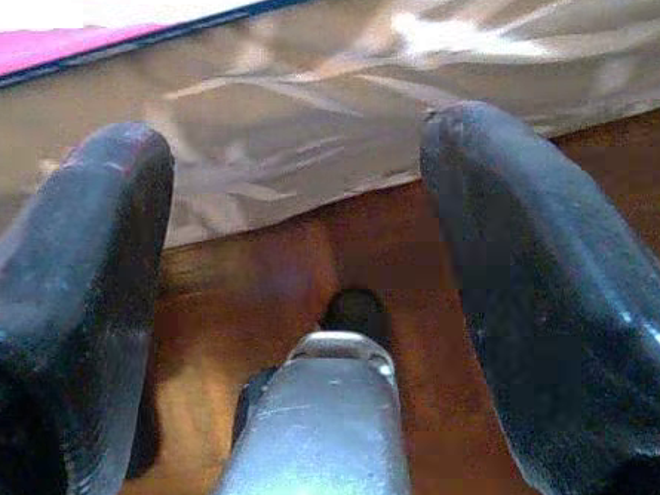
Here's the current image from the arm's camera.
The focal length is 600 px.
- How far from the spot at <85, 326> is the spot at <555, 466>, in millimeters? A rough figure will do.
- 54 mm.
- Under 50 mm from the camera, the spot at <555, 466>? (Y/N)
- N.
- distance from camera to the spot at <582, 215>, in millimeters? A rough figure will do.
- 65 mm.
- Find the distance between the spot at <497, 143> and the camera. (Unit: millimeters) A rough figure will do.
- 78 mm.
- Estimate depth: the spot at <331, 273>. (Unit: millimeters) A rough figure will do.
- 684 mm.
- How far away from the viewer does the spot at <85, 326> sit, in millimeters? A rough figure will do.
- 57 mm.
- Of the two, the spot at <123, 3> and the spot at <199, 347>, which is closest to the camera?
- The spot at <123, 3>.
